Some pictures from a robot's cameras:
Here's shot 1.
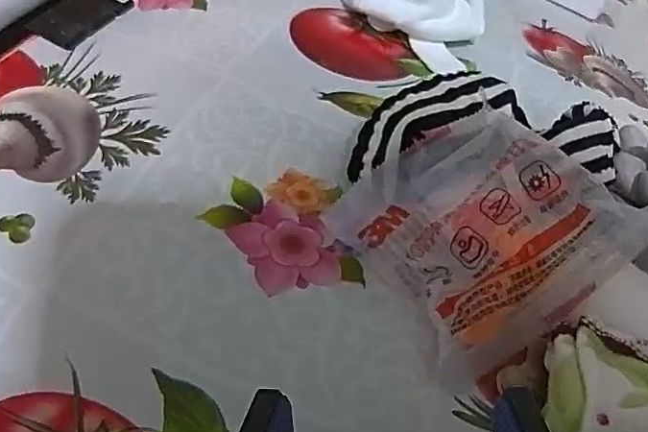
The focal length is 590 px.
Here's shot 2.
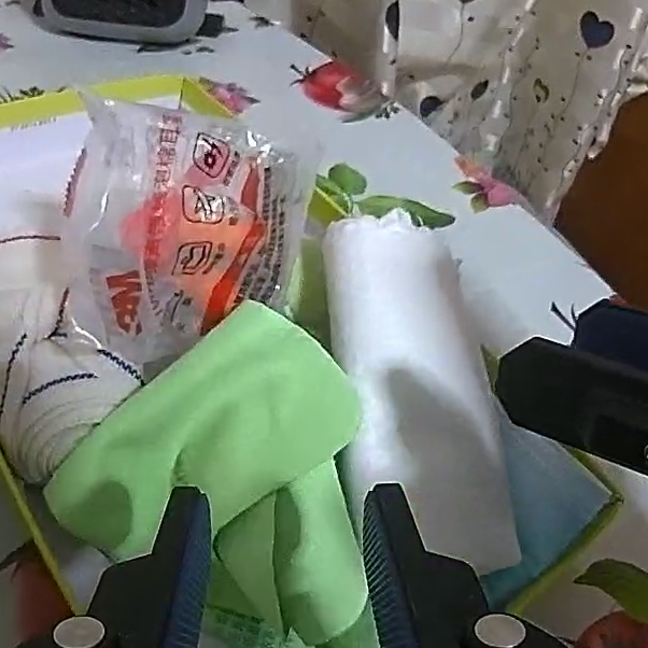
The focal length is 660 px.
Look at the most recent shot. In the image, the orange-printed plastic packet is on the left.
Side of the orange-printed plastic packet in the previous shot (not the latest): right.
